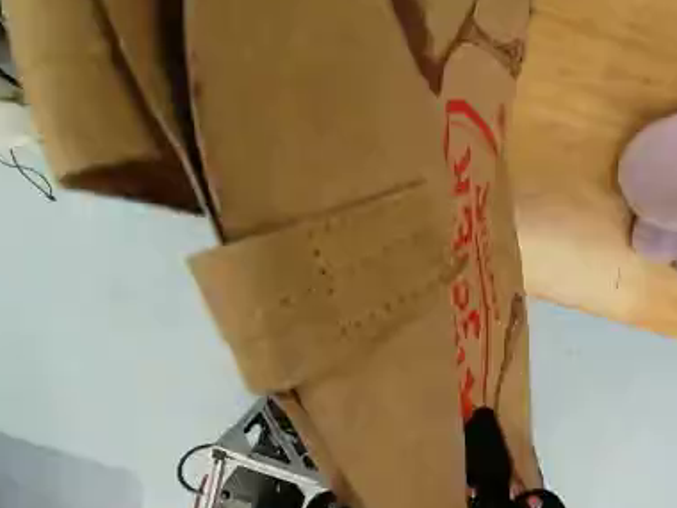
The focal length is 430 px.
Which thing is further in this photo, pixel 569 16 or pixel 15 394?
pixel 15 394

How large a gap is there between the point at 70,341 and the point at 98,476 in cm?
50.5

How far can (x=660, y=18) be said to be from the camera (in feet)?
1.167

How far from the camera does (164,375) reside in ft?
4.711

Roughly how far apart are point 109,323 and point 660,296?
1.465m

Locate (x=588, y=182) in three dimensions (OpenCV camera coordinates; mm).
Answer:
(243, -73, 394)

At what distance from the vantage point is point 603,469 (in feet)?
3.643

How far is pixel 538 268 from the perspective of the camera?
420mm

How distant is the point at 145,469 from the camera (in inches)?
60.36

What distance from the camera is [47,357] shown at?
1.520 metres

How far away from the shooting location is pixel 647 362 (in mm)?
1024

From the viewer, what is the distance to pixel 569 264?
41.1 centimetres

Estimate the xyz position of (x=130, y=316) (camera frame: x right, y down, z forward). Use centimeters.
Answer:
(-59.9, 19.6, 142.1)

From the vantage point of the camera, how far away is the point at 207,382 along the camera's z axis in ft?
4.606

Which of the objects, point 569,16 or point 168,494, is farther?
point 168,494

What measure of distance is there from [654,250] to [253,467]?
0.666m

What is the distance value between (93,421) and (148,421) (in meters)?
0.187

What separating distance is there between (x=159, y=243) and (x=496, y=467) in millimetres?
1330

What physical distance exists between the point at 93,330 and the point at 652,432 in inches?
67.66

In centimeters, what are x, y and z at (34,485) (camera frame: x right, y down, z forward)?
(-106.0, 82.8, 166.1)
